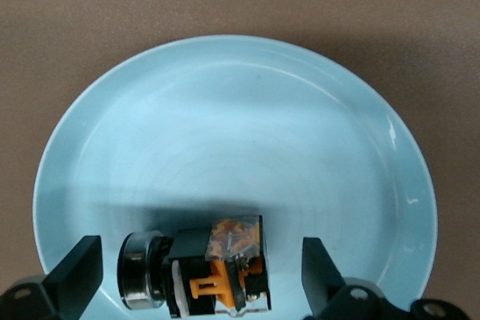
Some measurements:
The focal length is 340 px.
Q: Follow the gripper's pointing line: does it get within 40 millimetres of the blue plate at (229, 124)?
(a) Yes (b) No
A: b
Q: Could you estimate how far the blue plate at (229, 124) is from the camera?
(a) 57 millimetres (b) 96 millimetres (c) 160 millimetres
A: c
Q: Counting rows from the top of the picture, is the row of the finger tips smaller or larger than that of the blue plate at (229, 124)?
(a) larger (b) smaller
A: a
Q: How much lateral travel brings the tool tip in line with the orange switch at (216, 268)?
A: Right: 8 millimetres
